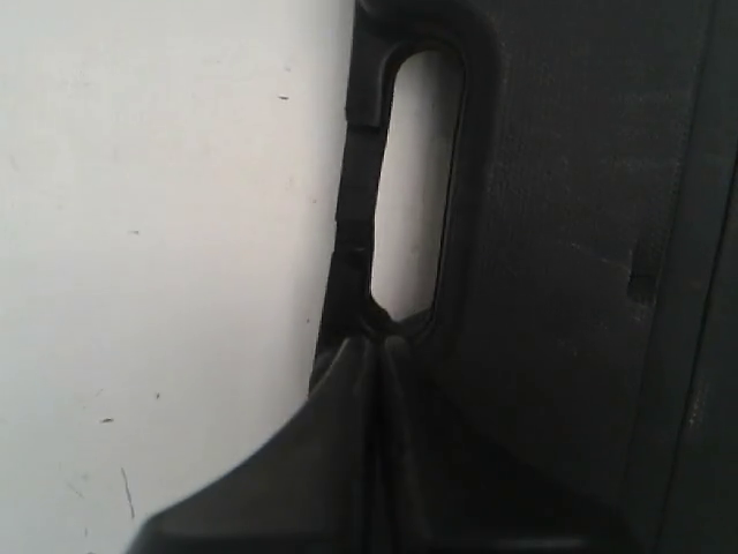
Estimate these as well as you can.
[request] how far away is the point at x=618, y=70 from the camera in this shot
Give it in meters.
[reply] About 0.153 meters.
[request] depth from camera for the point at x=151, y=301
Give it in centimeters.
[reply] About 24.8 centimeters.
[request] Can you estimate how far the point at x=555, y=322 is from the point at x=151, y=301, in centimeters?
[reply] About 16.9 centimeters.
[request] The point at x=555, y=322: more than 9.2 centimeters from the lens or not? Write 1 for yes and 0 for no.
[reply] 1
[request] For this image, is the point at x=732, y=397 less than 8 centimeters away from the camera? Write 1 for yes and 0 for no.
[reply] 0
